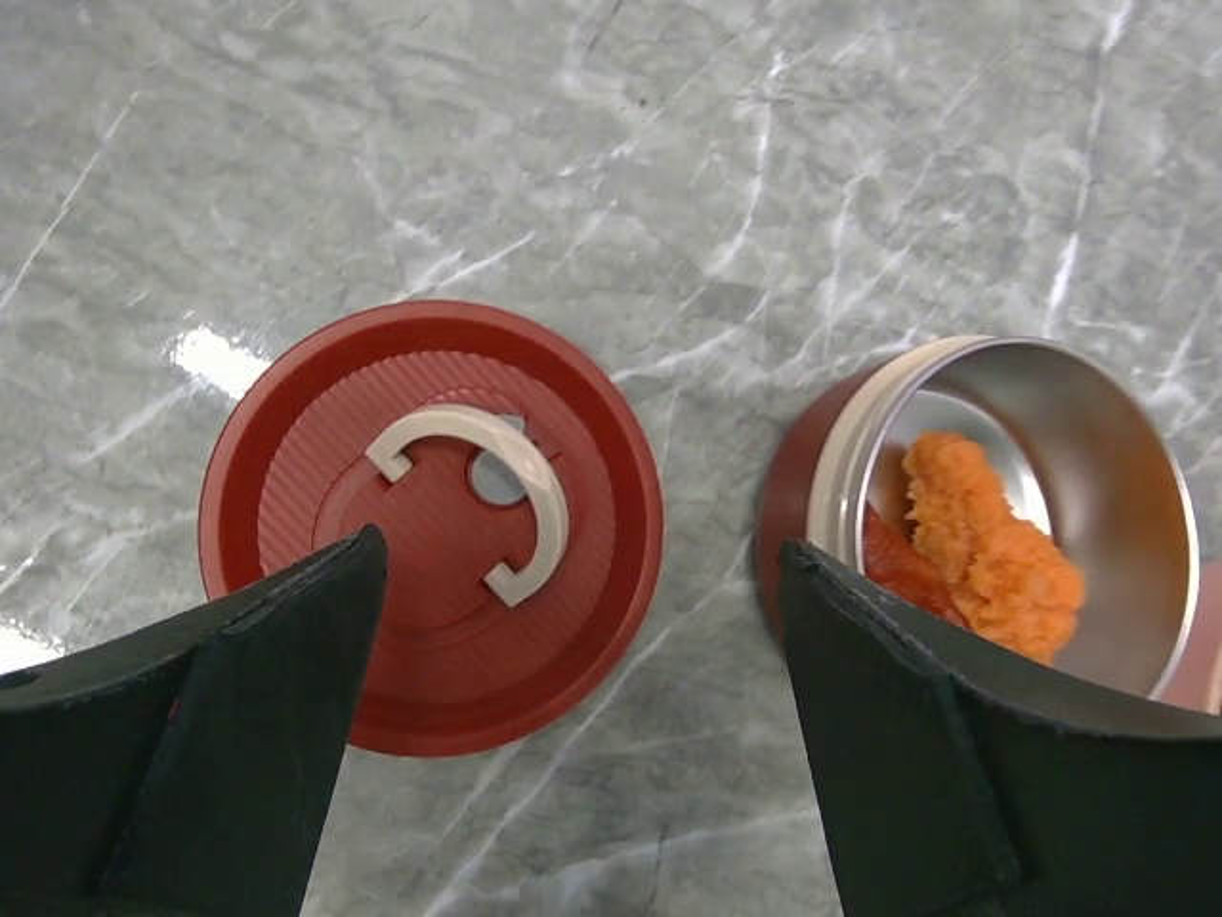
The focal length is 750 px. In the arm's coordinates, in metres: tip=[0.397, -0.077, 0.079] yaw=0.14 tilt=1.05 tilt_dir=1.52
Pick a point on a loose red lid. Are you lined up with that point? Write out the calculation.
Loose red lid: at (430, 526)
Where the gripper would land if lowered straight down: (531, 554)
Offset right in the picture ≈ -0.024 m
Offset up in the picture ≈ 0.006 m
Picture right, in the arm's axes = (cos(yaw), sin(yaw)) = (cos(0.14), sin(0.14)) = (0.990, 0.140)
Picture up, in the arm's axes = (-sin(yaw), cos(yaw)) = (-0.140, 0.990)
Move = offset right · picture right + offset up · picture up = -0.024 · (0.990, 0.140) + 0.006 · (-0.140, 0.990) = (-0.025, 0.003) m
New position = tip + move = (0.397, -0.077) + (-0.025, 0.003) = (0.372, -0.074) m
Length of the move = √((-0.025)² + 0.003²) = 0.025 m
Lined up (within 0.02 m)? 0.025 ≥ 0.02, so no
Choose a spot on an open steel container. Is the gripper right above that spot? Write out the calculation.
Open steel container: at (835, 501)
Where the gripper would land if lowered straight down: (531, 554)
Offset right in the picture ≈ 0.069 m
Offset up in the picture ≈ 0.014 m
Picture right, in the arm's axes = (cos(yaw), sin(yaw)) = (cos(0.14), sin(0.14)) = (0.990, 0.140)
Picture up, in the arm's axes = (-sin(yaw), cos(yaw)) = (-0.140, 0.990)
Move = offset right · picture right + offset up · picture up = 0.069 · (0.990, 0.140) + 0.014 · (-0.140, 0.990) = (0.066, 0.024) m
New position = tip + move = (0.397, -0.077) + (0.066, 0.024) = (0.463, -0.053) m
Length of the move = √(0.066² + 0.024²) = 0.070 m
Lined up (within 0.02 m)? 0.070 ≥ 0.02, so no
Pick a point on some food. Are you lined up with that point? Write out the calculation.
Food: at (984, 535)
Where the gripper would land if lowered straight down: (531, 554)
Offset right in the picture ≈ 0.126 m
Offset up in the picture ≈ 0.006 m
Picture right, in the arm's axes = (cos(yaw), sin(yaw)) = (cos(0.14), sin(0.14)) = (0.990, 0.140)
Picture up, in the arm's axes = (-sin(yaw), cos(yaw)) = (-0.140, 0.990)
Move = offset right · picture right + offset up · picture up = 0.126 · (0.990, 0.140) + 0.006 · (-0.140, 0.990) = (0.124, 0.024) m
New position = tip + move = (0.397, -0.077) + (0.124, 0.024) = (0.521, -0.053) m
Length of the move = √(0.124² + 0.024²) = 0.126 m
Lined up (within 0.02 m)? 0.126 ≥ 0.02, so no
